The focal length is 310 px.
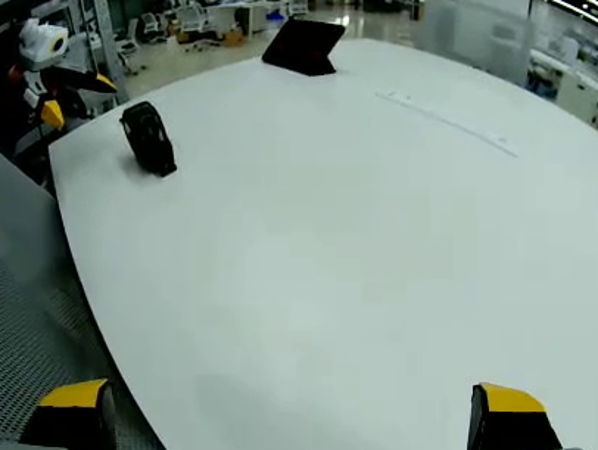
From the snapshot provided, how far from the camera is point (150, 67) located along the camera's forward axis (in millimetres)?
3243

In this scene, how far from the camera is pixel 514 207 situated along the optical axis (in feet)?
1.048

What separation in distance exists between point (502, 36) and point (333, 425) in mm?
1276

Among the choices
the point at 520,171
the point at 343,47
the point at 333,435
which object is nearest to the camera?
the point at 333,435

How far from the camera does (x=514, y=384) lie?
6.97 inches

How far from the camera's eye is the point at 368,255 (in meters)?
0.274

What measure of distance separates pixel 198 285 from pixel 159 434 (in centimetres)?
12.8

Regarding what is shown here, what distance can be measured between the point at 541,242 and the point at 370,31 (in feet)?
13.440

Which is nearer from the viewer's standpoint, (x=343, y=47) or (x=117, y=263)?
(x=117, y=263)

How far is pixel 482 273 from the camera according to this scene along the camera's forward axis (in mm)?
255

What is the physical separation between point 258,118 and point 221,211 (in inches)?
8.45

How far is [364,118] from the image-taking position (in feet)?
1.518

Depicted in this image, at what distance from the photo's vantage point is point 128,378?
0.187 metres

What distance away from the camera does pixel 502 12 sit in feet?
2.504

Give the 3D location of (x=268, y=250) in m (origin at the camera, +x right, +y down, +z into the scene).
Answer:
(-0.027, 0.023, 0.279)

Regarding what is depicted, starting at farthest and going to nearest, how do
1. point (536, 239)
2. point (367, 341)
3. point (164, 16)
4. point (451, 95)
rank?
point (164, 16), point (451, 95), point (536, 239), point (367, 341)

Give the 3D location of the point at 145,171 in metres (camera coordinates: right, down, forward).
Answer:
(-0.204, -0.072, 0.376)

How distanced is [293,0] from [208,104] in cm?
480.5

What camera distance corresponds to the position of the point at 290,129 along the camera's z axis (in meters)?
0.437

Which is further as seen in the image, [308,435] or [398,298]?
[398,298]

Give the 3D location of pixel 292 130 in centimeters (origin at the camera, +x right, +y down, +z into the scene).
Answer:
(-0.9, -13.5, 43.4)

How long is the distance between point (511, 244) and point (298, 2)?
5.208 meters

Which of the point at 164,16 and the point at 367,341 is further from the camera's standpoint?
the point at 164,16
